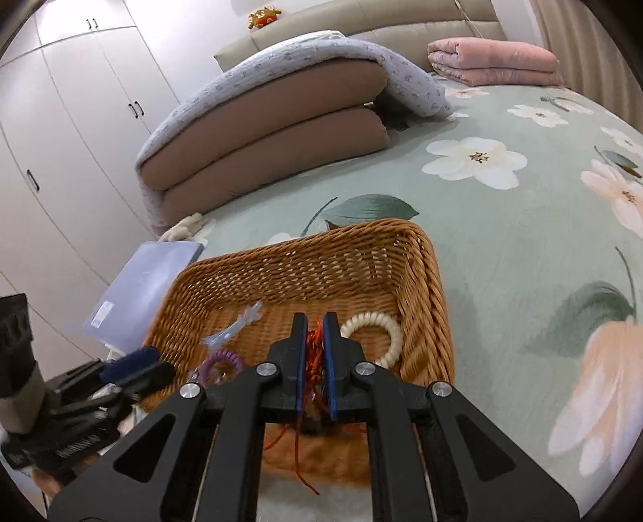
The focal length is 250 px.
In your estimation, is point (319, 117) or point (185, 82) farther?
point (185, 82)

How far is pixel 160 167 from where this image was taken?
0.509m

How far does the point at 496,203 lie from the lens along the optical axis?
0.824 ft

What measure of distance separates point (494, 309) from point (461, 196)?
0.582ft

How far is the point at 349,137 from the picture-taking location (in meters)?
0.458

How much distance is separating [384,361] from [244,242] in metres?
0.316

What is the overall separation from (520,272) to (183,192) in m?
0.682

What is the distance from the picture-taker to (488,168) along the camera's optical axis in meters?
0.304

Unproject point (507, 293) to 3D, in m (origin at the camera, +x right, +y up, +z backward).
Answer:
(0.179, -0.034, -0.175)

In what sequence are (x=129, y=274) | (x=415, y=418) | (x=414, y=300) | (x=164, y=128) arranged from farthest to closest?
(x=164, y=128), (x=129, y=274), (x=414, y=300), (x=415, y=418)

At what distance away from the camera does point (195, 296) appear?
0.292m

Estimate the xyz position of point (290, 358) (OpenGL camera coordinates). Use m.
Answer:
(-0.009, -0.038, -0.088)

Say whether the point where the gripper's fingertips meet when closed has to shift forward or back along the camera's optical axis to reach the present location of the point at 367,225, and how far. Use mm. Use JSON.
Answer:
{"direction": "forward", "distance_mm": 81}

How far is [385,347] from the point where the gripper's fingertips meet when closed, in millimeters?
85

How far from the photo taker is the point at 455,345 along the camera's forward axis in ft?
0.561

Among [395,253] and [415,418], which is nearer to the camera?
[415,418]

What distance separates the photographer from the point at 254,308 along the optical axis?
263 mm

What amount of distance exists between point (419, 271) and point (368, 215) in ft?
0.607

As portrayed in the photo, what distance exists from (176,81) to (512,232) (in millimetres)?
2242

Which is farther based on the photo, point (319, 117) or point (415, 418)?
point (319, 117)

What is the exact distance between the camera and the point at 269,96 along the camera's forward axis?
0.428 m

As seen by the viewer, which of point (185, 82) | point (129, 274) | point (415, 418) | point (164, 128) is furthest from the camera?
point (185, 82)

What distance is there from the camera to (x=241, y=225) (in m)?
0.466

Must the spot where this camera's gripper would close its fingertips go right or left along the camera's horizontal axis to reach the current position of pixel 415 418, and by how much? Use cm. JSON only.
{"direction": "right", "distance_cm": 3.2}

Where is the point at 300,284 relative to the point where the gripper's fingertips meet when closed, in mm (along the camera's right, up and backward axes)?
(-14, 9, -122)

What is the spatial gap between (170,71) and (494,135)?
85.38 inches

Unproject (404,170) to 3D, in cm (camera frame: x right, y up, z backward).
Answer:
(15.5, 14.8, -38.5)
